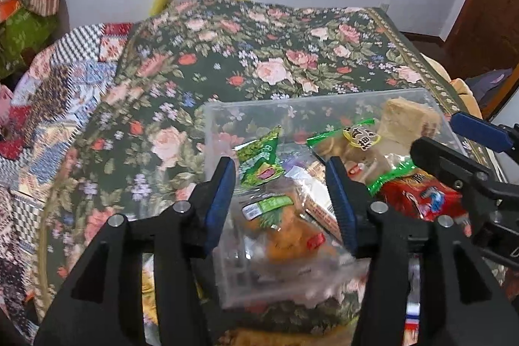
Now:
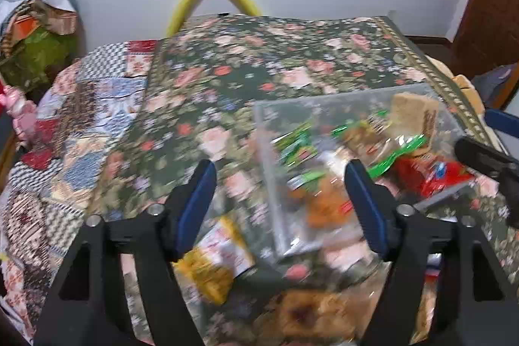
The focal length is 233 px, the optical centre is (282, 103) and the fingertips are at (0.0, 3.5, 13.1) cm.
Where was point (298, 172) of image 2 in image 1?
[256, 196]
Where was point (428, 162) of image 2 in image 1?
[421, 188]
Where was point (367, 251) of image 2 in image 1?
[339, 288]
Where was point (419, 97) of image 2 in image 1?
[417, 107]
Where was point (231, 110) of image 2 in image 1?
[191, 108]
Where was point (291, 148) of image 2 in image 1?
[252, 162]
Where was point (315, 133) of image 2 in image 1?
[286, 140]
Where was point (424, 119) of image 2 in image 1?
[422, 134]
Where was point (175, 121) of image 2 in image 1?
[129, 117]
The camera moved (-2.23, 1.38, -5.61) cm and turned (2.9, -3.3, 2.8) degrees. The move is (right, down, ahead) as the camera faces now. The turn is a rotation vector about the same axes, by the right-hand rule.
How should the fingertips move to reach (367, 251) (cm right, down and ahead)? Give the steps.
In image 1: (339, 288)
Lens distortion: too large to triangulate
Depth ≈ 20.3 cm
Right of the camera ≈ 9.3 cm
Down from the camera ≈ 16.1 cm
Offset = (right, down, depth) − fingertips = (9.3, 16.1, 20.3) − (0.0, 3.5, 13.1) = (9.3, 12.6, 7.2) cm
Would the fingertips close on that exact spot? no
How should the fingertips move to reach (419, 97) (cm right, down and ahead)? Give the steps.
In image 1: (417, 107)
Lens distortion: too large to triangulate
Depth ≈ 25.3 cm
Right of the camera ≈ 17.0 cm
Down from the camera ≈ -0.7 cm
Offset = (right, down, depth) − fingertips = (17.0, -0.7, 25.3) − (0.0, 3.5, 13.1) = (17.0, -4.2, 12.2) cm
Would the fingertips close on that exact spot? no
